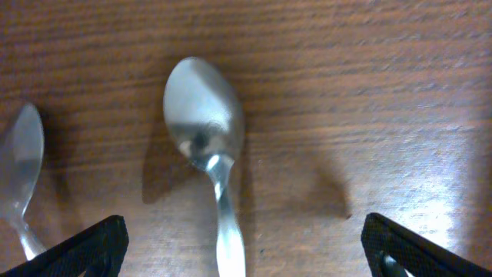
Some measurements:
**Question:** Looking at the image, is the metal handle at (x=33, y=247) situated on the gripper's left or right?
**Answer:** Left

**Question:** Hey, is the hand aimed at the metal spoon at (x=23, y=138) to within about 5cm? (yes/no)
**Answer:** No

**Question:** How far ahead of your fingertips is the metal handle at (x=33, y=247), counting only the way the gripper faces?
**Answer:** 0.3in

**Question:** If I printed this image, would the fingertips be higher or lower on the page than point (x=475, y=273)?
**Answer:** Higher

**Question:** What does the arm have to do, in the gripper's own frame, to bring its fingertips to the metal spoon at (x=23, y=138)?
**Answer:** Left: 3.5in, then up: 1.1in, then forward: 0.7in

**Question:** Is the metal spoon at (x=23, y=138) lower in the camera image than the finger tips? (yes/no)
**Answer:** No

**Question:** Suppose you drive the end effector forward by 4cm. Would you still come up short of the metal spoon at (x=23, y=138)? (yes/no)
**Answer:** No

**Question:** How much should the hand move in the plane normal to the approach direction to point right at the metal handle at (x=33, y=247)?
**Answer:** Left: 3.8in, then down: 0.8in

